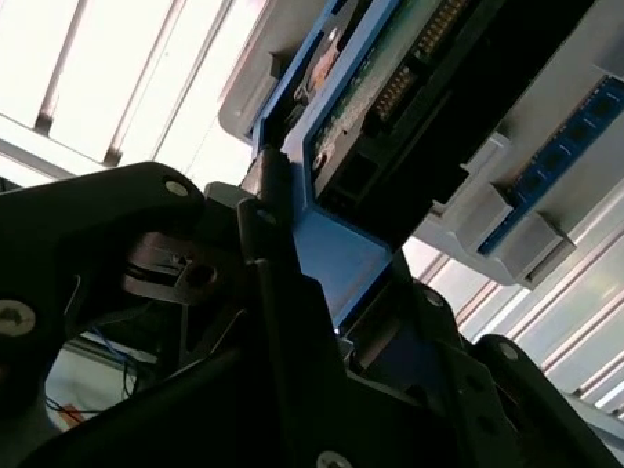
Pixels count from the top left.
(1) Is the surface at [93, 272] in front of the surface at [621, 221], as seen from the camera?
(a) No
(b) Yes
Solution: b
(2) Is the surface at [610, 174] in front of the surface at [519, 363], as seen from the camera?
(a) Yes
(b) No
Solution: b
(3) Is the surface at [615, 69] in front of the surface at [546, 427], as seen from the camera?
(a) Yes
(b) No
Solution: b
